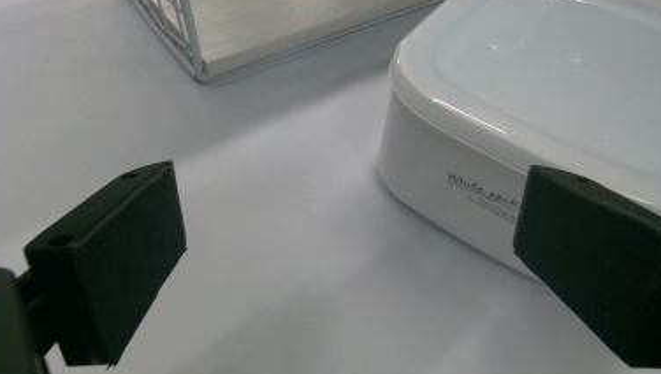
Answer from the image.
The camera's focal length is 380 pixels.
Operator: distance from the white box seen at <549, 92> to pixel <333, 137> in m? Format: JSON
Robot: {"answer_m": 0.10}
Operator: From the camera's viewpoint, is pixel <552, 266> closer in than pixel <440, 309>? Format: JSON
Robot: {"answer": true}
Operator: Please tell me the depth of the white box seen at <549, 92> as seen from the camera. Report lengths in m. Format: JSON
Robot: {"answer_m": 0.14}
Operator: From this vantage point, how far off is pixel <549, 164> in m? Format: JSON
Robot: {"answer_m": 0.12}
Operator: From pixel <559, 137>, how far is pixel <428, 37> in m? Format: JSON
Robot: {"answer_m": 0.06}
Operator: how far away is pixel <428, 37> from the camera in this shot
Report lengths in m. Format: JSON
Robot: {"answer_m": 0.15}
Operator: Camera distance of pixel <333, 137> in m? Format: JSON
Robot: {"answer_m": 0.20}
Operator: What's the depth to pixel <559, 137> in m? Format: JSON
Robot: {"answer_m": 0.13}
